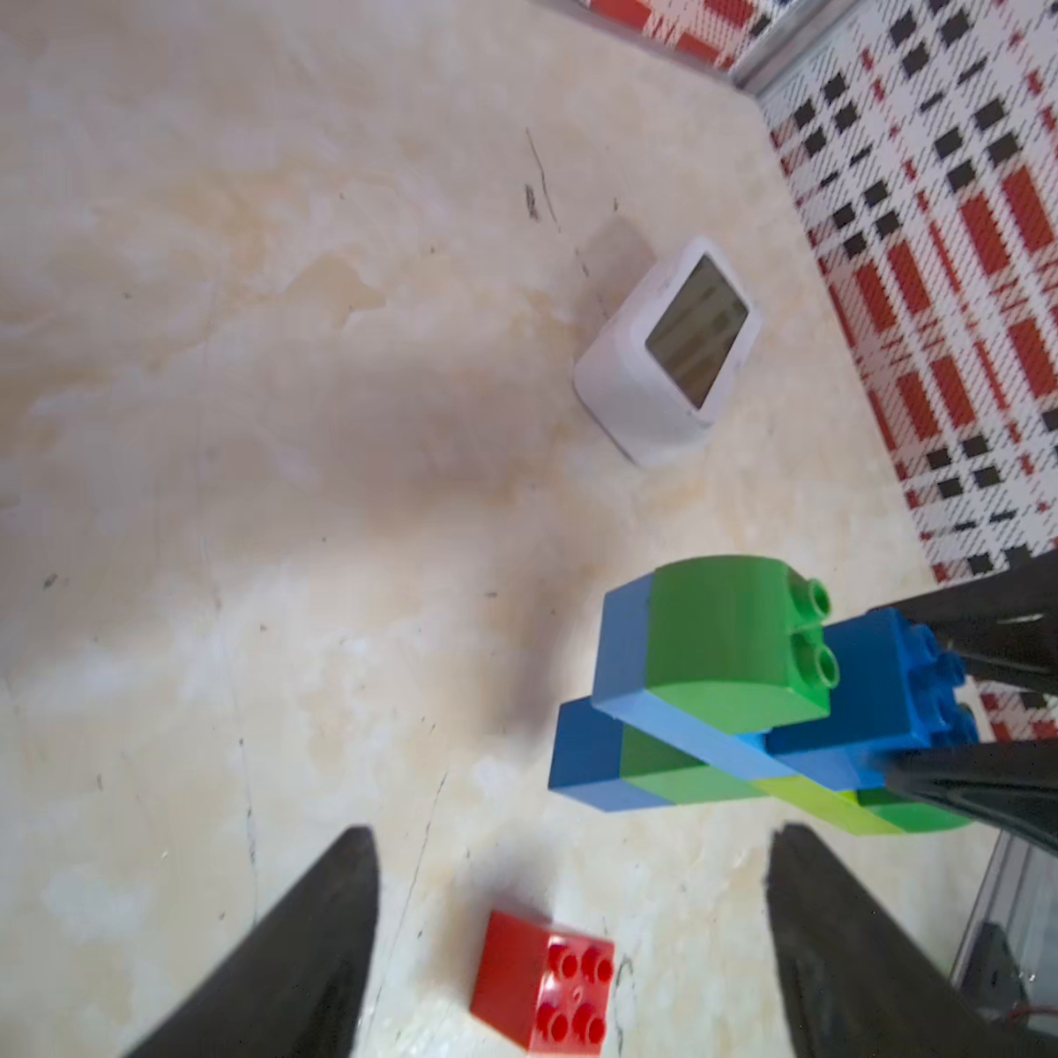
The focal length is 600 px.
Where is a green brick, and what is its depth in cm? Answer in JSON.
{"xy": [742, 666], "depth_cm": 13.0}
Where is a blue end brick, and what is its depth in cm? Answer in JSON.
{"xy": [895, 707], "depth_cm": 14.0}
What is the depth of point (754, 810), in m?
0.339
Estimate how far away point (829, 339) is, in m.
0.567
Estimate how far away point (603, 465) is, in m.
0.332
